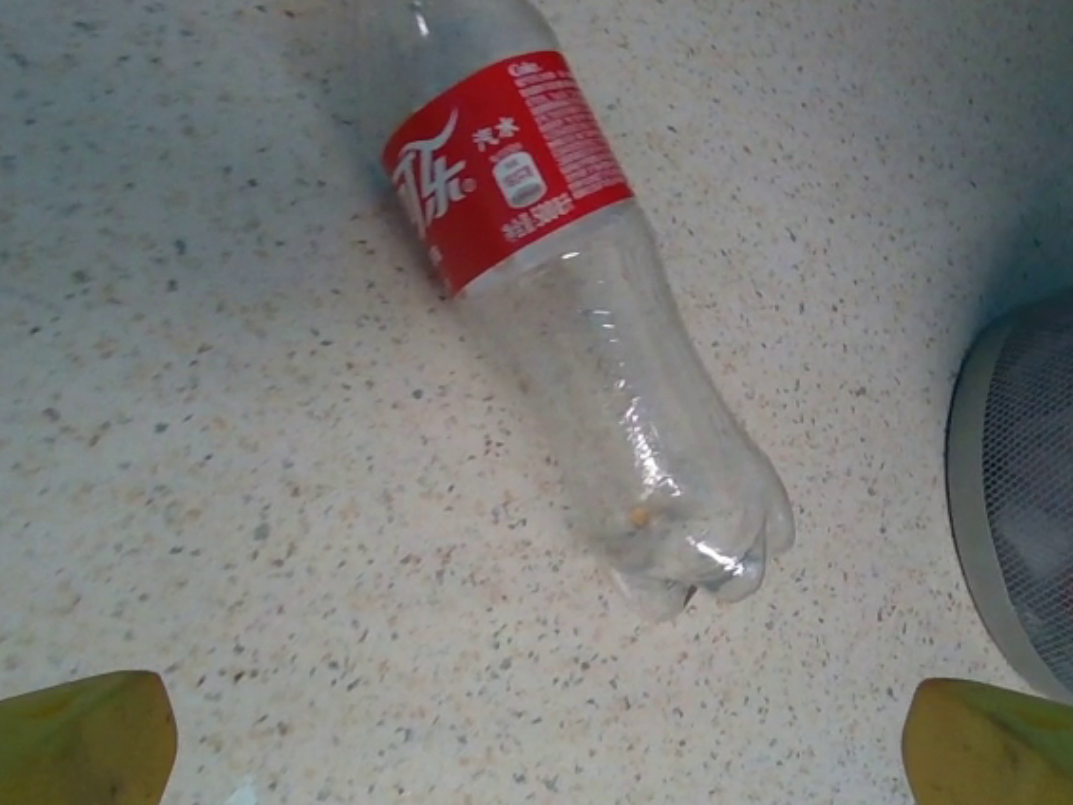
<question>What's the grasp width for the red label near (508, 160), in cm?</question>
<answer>5.8 centimetres</answer>
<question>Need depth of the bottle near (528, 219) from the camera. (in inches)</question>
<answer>7.7 inches</answer>
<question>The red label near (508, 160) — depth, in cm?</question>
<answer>19.2 centimetres</answer>
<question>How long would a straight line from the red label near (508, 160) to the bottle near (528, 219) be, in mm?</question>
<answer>16 millimetres</answer>
